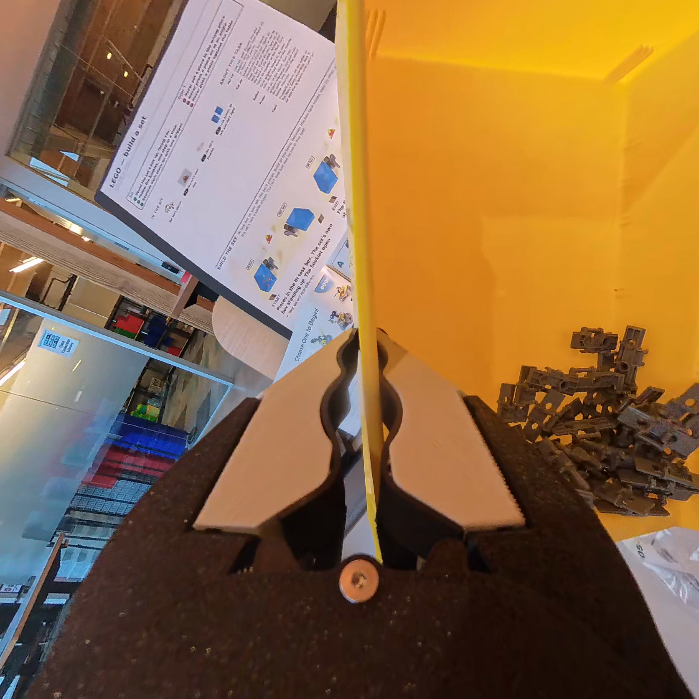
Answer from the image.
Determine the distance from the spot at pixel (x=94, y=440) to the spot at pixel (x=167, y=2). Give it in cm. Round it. 473 cm or so.
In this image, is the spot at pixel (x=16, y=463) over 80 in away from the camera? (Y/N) Y.
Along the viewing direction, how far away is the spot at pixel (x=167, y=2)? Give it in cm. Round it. The camera is 375 cm from the spot at pixel (x=167, y=2).
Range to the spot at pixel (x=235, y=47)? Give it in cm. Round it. About 41 cm.
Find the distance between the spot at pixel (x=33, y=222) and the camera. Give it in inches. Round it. The camera is 81 in from the spot at pixel (x=33, y=222).
